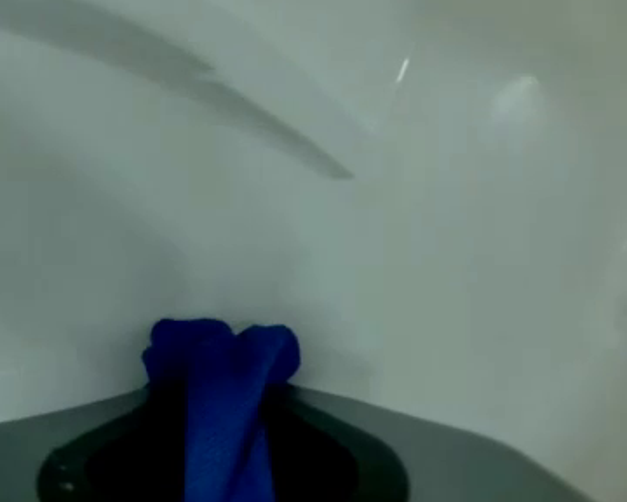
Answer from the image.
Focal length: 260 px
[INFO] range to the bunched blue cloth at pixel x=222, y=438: 7.7cm
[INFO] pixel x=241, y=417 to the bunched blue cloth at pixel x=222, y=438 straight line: 1.0cm
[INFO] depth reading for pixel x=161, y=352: 8.6cm
